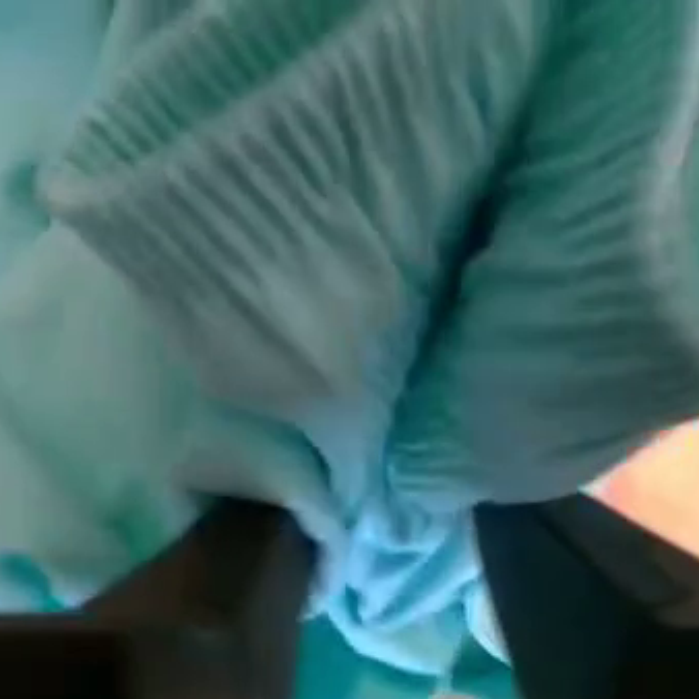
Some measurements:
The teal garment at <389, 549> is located 1.8 cm from the end effector's fingertips.
